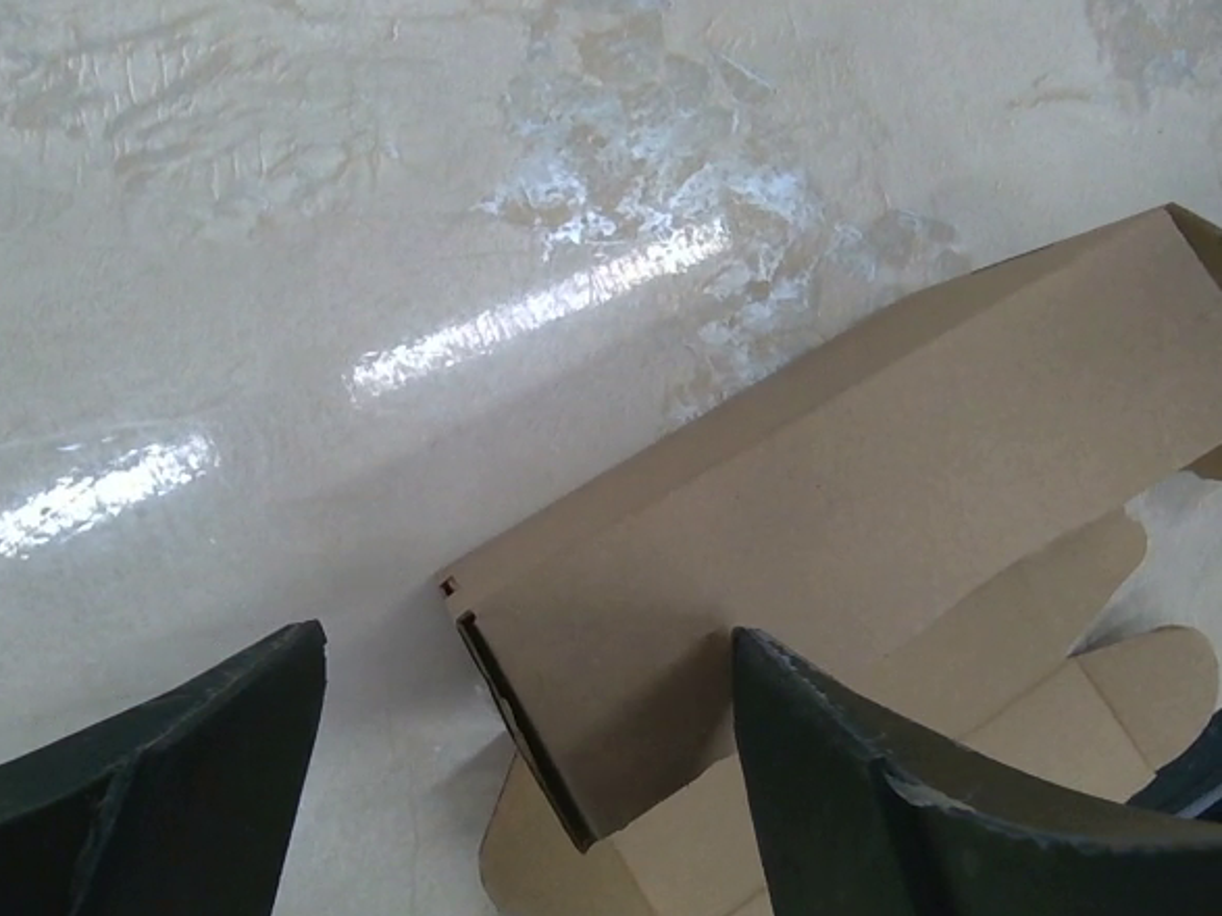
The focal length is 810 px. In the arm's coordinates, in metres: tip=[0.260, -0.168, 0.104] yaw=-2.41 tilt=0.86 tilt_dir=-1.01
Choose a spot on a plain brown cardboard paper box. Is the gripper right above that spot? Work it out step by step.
Plain brown cardboard paper box: pixel (998, 411)
Spot straight below the gripper: (524, 640)
Gap right in the image ≈ 0.099 m
Gap up in the image ≈ 0.044 m
Image right, in the arm's axes = (cos(yaw), sin(yaw)) = (cos(-2.41), sin(-2.41)) = (-0.744, -0.668)
Image up, in the arm's axes = (-sin(yaw), cos(yaw)) = (0.668, -0.744)
Move = gap right * image right + gap up * image up = 0.099 * (-0.744, -0.668) + 0.044 * (0.668, -0.744) = (-0.044, -0.099) m
Target = tip + move = (0.260, -0.168) + (-0.044, -0.099) = (0.216, -0.267) m
Length of the move = sqrt((-0.044)^2 + (-0.099)^2) = 0.108 m
Lined up (within 0.02 m)? 0.108 >= 0.02, so no
